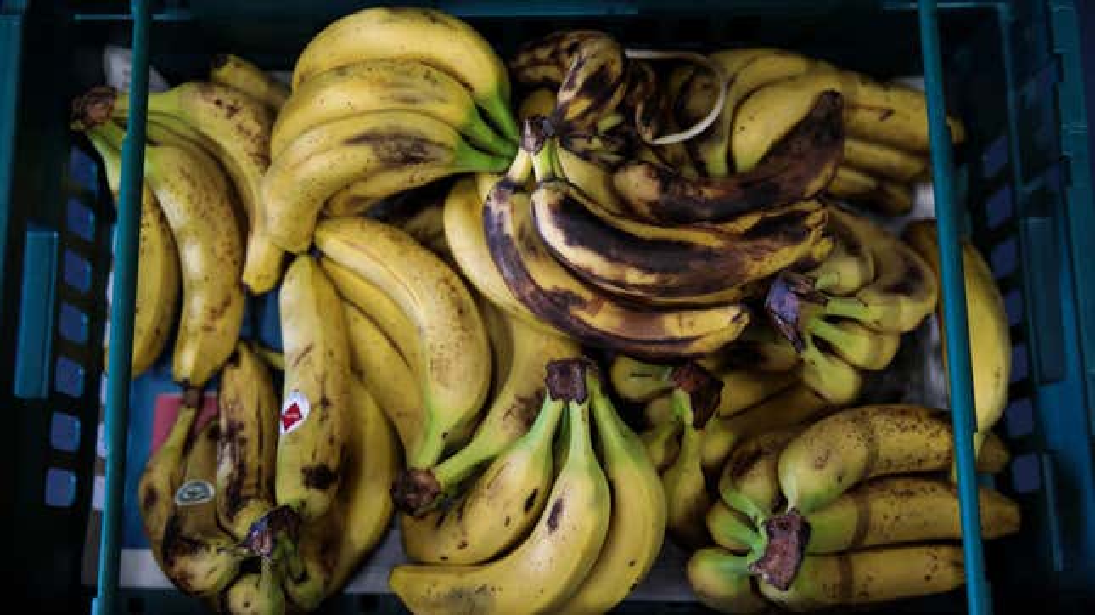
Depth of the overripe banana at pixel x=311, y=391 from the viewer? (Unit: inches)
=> 40.9
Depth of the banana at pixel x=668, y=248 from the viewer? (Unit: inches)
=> 37.4
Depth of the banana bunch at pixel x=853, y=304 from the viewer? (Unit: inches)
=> 38.9
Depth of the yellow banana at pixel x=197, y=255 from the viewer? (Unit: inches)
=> 42.9
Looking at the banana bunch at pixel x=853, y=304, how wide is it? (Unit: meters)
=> 0.106
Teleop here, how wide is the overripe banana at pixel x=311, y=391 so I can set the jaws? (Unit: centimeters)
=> 4.1
